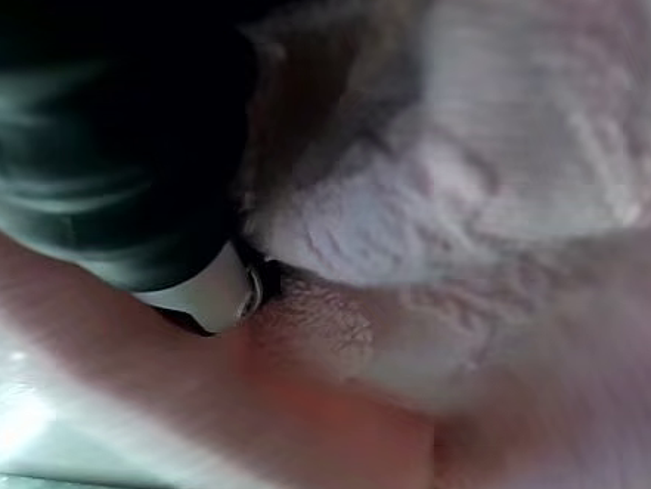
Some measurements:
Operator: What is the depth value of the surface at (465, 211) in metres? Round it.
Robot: 0.10
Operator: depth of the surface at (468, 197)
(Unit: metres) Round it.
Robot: 0.10
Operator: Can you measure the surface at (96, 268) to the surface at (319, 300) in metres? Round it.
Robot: 0.05
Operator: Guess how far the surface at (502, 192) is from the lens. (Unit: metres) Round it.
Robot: 0.10
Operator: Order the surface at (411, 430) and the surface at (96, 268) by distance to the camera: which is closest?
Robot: surface at (96, 268)
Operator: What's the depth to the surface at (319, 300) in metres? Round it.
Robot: 0.11
